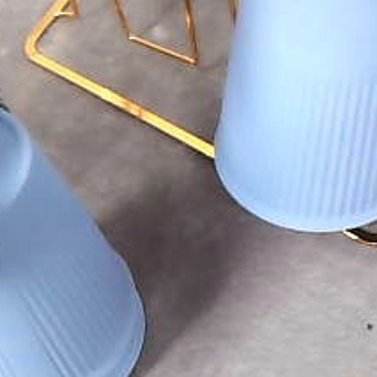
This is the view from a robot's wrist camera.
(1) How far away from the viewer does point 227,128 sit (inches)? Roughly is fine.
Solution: Close to 11 in.
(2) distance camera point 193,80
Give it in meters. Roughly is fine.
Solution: It's about 0.42 m away.
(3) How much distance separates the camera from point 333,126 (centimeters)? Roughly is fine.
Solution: Estimated at 25 cm.
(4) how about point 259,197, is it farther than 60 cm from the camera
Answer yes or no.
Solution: no
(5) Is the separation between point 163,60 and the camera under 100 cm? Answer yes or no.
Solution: yes
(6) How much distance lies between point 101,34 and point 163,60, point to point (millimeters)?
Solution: They're about 42 mm apart.
